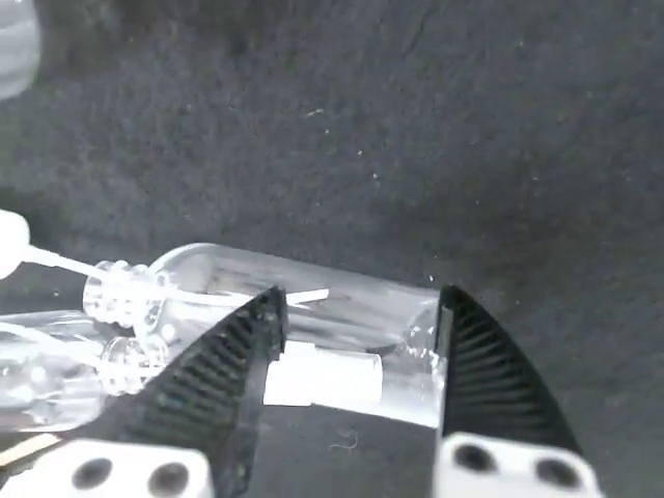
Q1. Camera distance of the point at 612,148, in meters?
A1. 0.122 meters

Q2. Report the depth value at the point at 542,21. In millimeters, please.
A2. 110 millimeters

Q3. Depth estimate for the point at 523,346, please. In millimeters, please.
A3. 158 millimeters

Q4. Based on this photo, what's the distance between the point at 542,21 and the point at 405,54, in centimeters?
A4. 3.2 centimeters

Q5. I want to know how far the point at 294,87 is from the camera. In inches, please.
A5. 4.9 inches

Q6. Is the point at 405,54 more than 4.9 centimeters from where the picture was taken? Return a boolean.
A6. true

